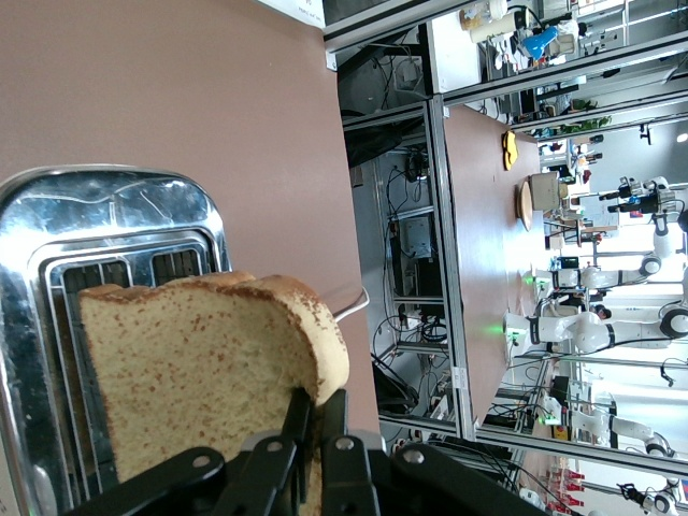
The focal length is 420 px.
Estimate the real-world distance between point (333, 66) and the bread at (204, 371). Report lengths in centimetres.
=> 72
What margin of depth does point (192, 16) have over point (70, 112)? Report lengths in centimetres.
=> 12
